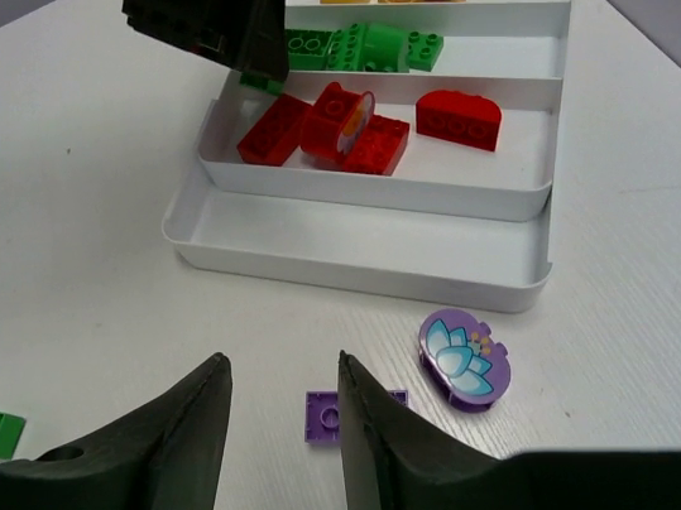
1. If you nudge a selection box from the green lego at pixel 308,44 to the purple lego at pixel 469,366 on this image using arrow keys, do you press left or right?
right
2. In the camera view, does sliding the purple lego at pixel 469,366 away from the green lego at pixel 308,44 mean moving it right or left?
right
3. Which of the green lego at pixel 308,44 or the purple lego at pixel 469,366 sits with a smaller gap to the image's lower border?
the purple lego
4. If the two objects were actually the same size, which would look bigger in the image, the purple lego at pixel 469,366 or the green lego at pixel 308,44?
the purple lego
